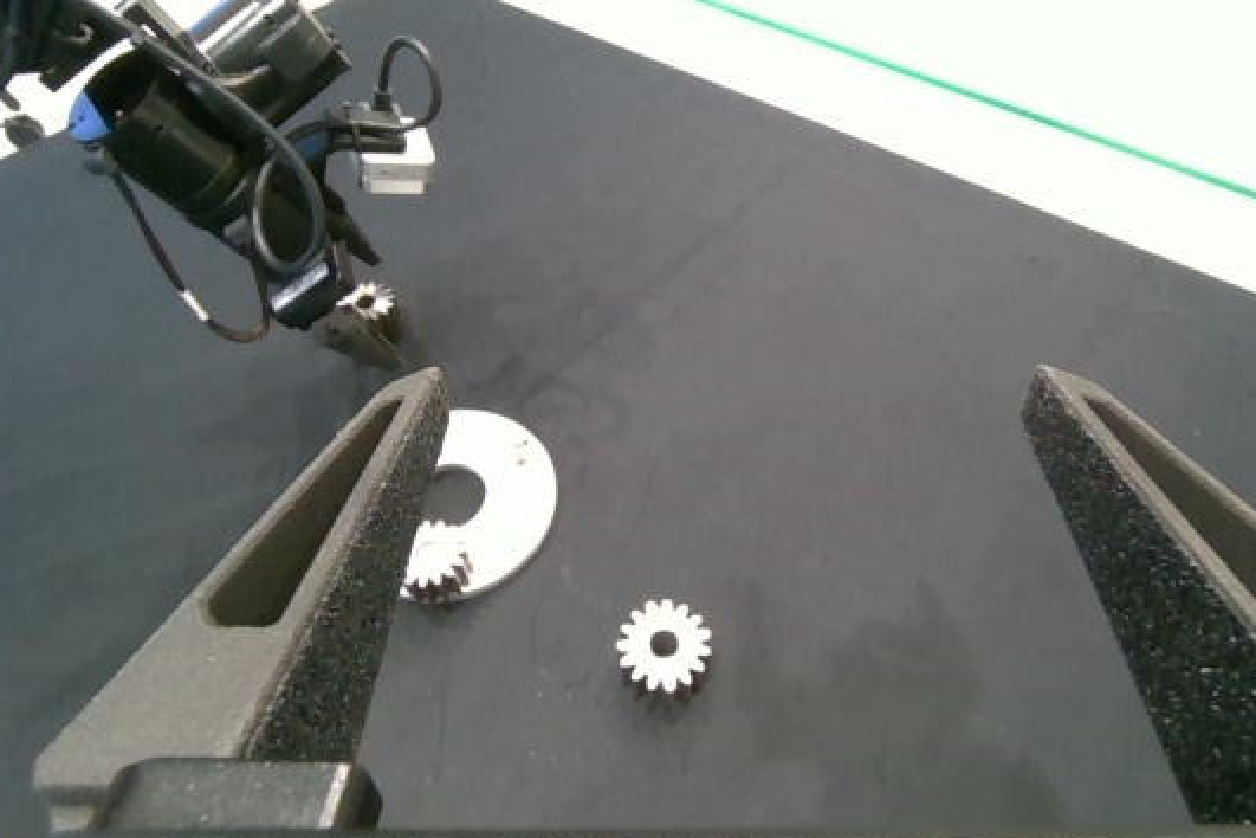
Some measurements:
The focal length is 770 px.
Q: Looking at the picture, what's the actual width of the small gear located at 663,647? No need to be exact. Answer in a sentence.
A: In reality, the small gear located at 663,647 is 5 cm wide.
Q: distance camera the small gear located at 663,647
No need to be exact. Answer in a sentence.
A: From where the picture was taken, the small gear located at 663,647 is about 43 cm away.
